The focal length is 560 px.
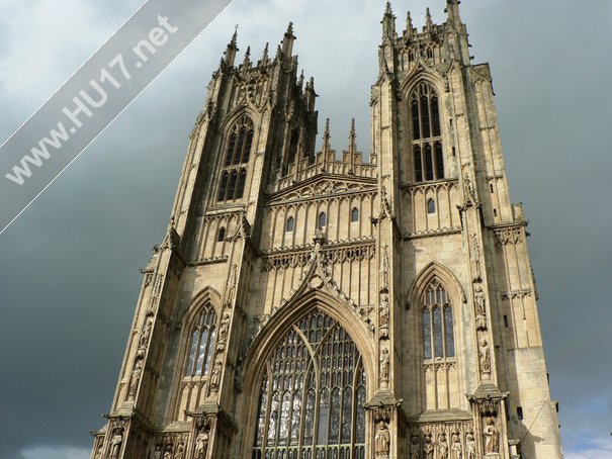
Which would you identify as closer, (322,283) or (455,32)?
(322,283)

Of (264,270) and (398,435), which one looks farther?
(264,270)

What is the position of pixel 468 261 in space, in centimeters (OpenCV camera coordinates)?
(614, 120, 2127)

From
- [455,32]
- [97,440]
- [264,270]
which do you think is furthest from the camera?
[455,32]

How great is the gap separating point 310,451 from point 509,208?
41.8 ft

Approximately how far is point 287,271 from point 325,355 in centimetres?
463

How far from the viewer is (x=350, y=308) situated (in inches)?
890

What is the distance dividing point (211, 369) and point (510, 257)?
12488 millimetres

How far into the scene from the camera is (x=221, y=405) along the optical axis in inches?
799

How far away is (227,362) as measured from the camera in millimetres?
21625

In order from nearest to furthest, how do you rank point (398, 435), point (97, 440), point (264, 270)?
1. point (398, 435)
2. point (97, 440)
3. point (264, 270)

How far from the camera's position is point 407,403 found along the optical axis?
1984 centimetres

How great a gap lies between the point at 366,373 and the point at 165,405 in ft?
26.9

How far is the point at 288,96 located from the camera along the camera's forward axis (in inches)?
1371

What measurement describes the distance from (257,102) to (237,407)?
18595 mm

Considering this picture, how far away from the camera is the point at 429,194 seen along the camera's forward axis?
84.7 feet

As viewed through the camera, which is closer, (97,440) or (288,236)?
(97,440)

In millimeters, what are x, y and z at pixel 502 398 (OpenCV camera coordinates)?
(6029, 5206, 17344)

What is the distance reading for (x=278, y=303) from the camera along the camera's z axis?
24.3m

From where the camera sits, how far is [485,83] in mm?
28953

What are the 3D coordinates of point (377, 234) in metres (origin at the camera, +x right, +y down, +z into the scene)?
(2.94, 0.19, 23.09)

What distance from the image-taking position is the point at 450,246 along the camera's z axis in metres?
23.5

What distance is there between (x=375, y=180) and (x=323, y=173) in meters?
2.80
